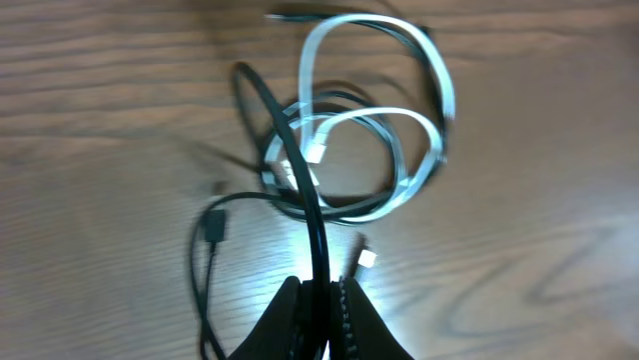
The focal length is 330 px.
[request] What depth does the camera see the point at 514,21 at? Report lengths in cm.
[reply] 25.6 cm
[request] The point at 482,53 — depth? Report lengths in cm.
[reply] 25.6 cm
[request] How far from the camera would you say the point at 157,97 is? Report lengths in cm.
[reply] 22.2 cm
